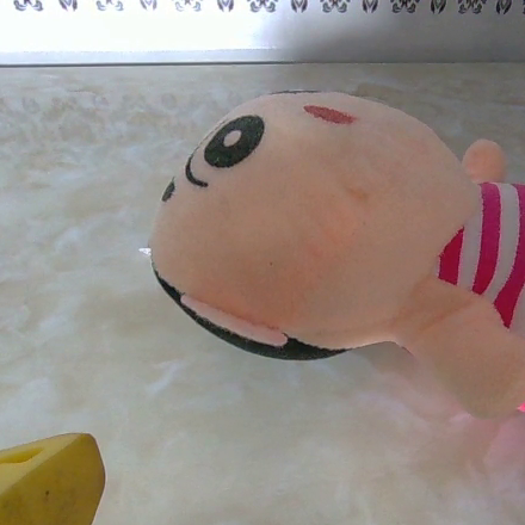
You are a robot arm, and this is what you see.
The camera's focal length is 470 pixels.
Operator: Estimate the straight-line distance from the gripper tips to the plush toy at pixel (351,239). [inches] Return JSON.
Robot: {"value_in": 2.4}
